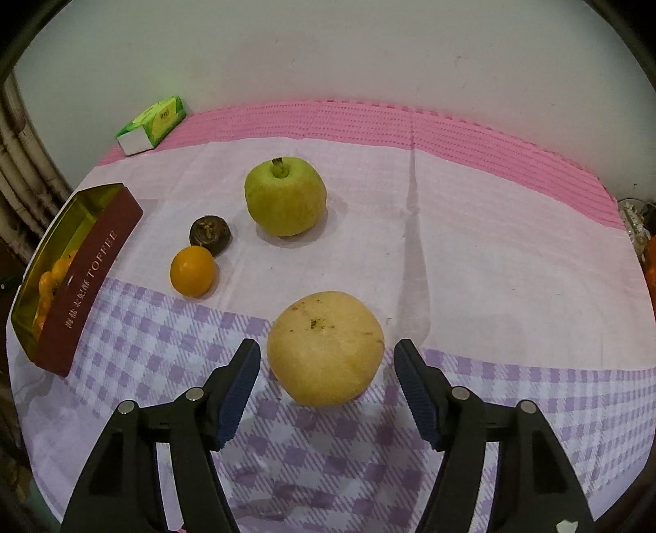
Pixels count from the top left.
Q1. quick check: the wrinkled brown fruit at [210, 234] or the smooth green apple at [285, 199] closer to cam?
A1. the smooth green apple

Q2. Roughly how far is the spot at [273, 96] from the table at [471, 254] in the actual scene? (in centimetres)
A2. 42.2 centimetres

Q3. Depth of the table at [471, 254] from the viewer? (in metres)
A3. 0.195 metres

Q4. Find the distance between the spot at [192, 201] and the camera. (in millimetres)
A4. 248 millimetres

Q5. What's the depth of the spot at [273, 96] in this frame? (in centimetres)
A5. 36.8 centimetres

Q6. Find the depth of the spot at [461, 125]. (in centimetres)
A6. 31.3 centimetres

